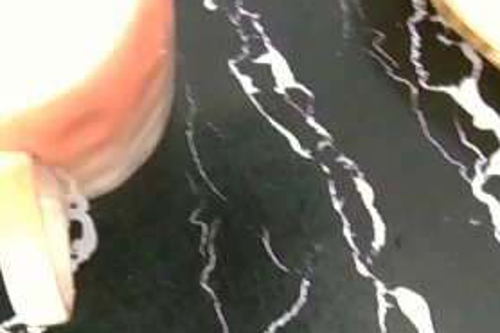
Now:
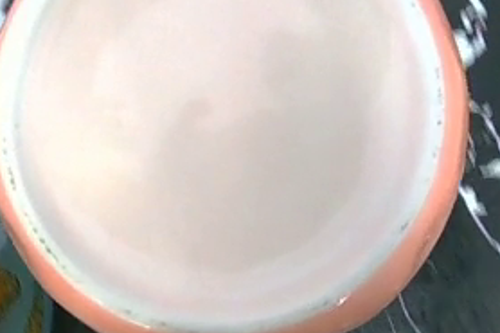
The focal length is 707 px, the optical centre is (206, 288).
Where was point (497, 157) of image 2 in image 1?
[264, 51]
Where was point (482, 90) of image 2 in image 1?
[251, 1]
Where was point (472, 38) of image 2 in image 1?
out of view
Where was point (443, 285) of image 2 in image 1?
[229, 149]
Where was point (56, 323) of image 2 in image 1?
out of view
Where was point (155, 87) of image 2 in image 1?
out of view
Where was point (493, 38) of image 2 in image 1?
out of view
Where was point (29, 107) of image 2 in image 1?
out of view
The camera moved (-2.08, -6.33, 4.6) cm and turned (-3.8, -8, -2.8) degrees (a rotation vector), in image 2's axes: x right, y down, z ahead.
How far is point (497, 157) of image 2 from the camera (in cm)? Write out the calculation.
Match in image 1: (264, 51)
Lens distortion: small
With the camera's turn undone = (264, 51) rotated by (3.8, 8, 2.8) degrees = (381, -3)
Disparity in y = -3 - 157 = -160 px
Pixels from centre = -3 - 288 = -291 px
Depth = (focal length * move down - pixels from centre * move ahead) / disparity = (707 * (-6.33) - (-291) * 4.6) / (-160) = (-4475.31 - (-1338.6)) / (-160) = -3136.71 / (-160) = 19.6 cm
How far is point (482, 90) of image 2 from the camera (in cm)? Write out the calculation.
Match in image 1: (251, 1)
Lens distortion: small
With the camera's turn undone = (251, 1) rotated by (3.8, 8, 2.8) degrees = (371, -57)
Disparity in y = -57 - 90 = -147 px
Pixels from centre = -57 - 288 = -345 px
Depth = (focal length * move down - pixels from centre * move ahead) / disparity = (707 * (-6.33) - (-345) * 4.6) / (-147) = (-4475.31 - (-1587)) / (-147) = -2888.31 / (-147) = 19.6 cm
